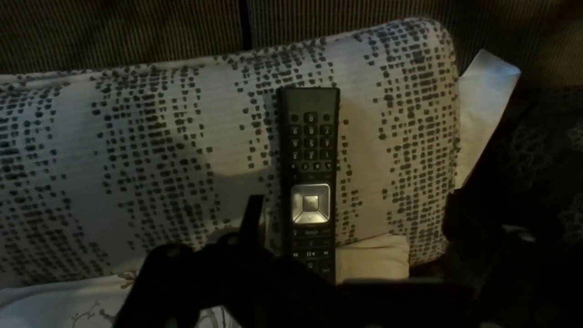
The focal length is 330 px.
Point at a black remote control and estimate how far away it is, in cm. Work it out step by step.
Position in the image: (308, 105)
Edges: (282, 184), (335, 185)
Span in the image = √((335 - 282)² + (185 - 184)²) = 53 px
True span ≈ 4.5 cm
Depth = focal length · true span / span in the image = 330 · 4.5 / 53 = 28.0 cm
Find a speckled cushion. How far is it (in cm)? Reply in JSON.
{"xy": [138, 144], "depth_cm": 27.4}
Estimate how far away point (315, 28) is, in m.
0.380
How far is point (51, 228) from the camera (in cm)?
28.7
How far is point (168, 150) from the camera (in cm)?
27.7
